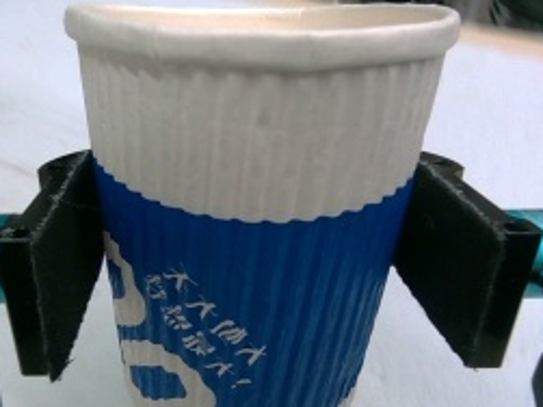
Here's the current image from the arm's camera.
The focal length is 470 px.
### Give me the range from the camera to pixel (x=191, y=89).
6 cm.

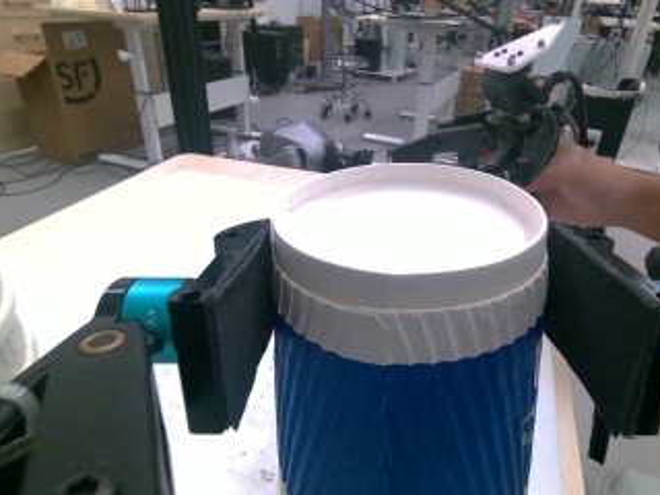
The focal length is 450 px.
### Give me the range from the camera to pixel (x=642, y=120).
331 cm.

